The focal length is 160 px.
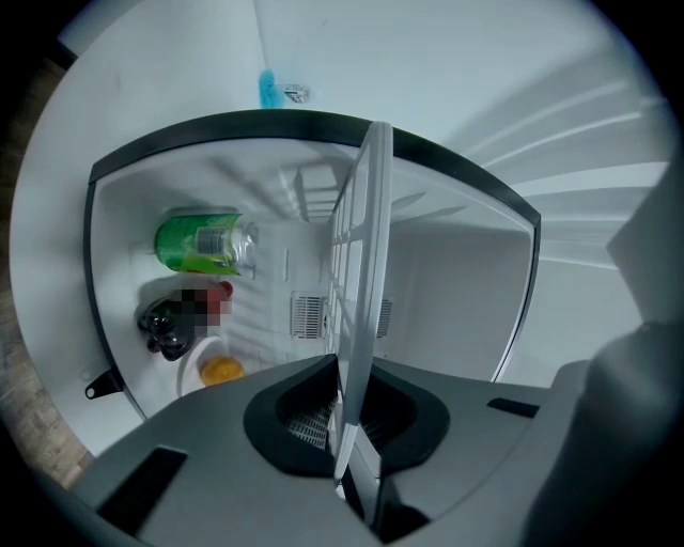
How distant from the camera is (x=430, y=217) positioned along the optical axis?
148mm

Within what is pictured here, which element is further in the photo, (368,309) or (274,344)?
(274,344)

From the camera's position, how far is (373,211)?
0.061 m

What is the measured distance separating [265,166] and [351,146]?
0.168 feet

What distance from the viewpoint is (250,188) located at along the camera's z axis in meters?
0.108

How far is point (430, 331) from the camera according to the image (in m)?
0.252

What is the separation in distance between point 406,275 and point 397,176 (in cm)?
25.8

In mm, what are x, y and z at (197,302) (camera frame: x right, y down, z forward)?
(-159, 32, 143)

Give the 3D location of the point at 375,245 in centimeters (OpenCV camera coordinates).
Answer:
(1.4, -1.1, 6.2)

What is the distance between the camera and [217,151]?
2.42 inches

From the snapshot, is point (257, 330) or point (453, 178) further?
point (257, 330)

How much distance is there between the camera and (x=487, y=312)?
6.06 inches

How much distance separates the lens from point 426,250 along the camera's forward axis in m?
0.269

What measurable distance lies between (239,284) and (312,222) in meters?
0.172

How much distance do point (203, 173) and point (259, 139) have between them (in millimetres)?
55

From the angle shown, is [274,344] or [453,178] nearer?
[453,178]

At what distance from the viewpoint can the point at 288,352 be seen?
0.303 m

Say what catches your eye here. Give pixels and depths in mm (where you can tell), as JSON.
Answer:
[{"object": "shelf", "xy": [358, 279]}, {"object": "green can", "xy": [204, 243], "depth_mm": 120}]
